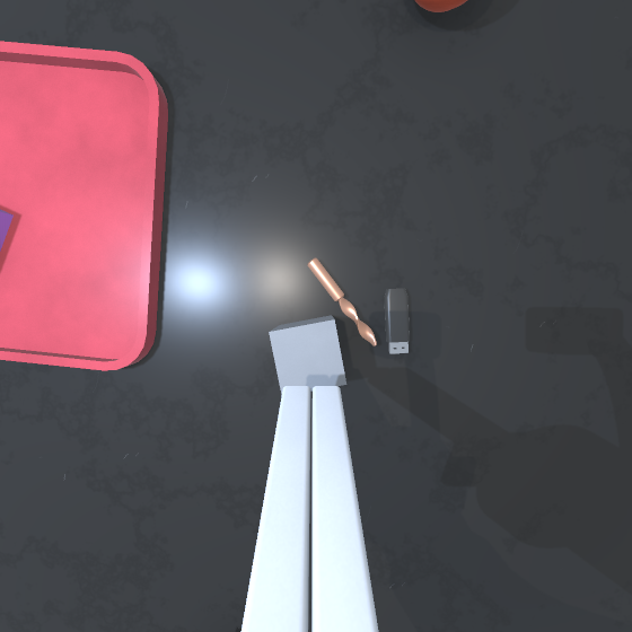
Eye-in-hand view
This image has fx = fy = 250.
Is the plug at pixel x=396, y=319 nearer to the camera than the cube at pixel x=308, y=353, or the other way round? the cube
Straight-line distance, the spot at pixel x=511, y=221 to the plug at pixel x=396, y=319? 114 mm
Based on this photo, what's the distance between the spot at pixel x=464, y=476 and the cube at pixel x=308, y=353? 171 mm
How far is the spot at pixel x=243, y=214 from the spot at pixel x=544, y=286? 237 mm
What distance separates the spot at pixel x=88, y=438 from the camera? 205 mm
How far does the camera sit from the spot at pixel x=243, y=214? 191 mm
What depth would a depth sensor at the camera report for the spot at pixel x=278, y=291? 194 mm
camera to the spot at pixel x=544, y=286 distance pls 190 mm
